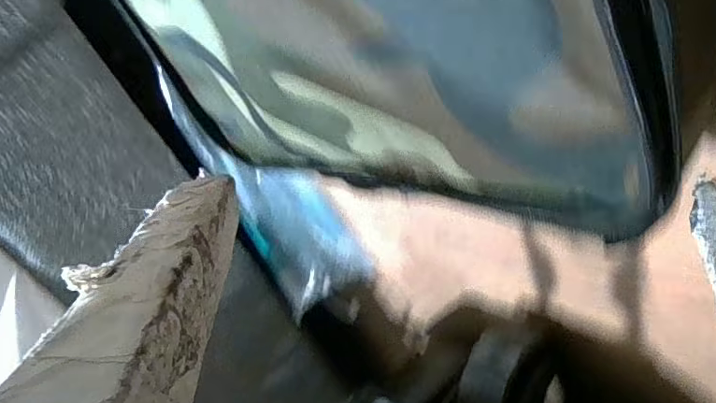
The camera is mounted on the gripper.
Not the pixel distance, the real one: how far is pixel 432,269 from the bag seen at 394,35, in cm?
52.9

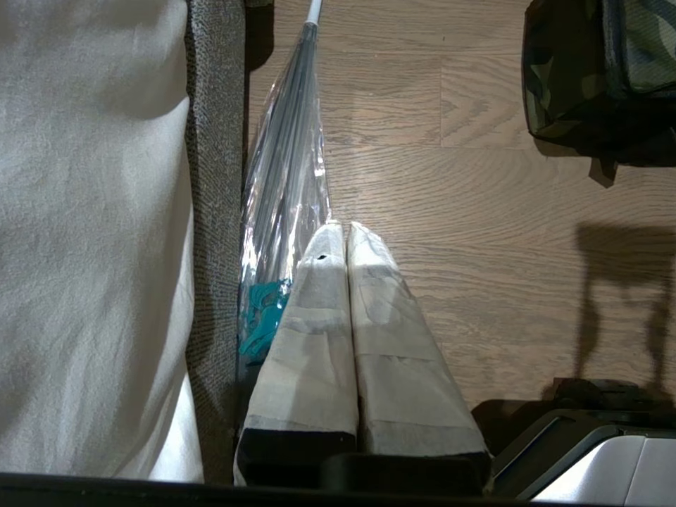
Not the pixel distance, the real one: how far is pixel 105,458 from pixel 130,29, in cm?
17.4

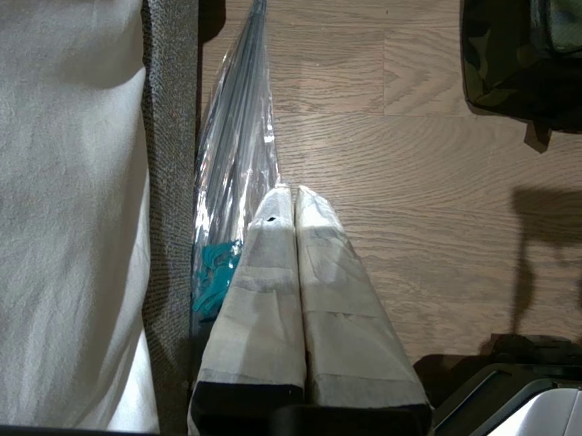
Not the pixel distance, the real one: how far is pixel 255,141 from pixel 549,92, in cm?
36.6

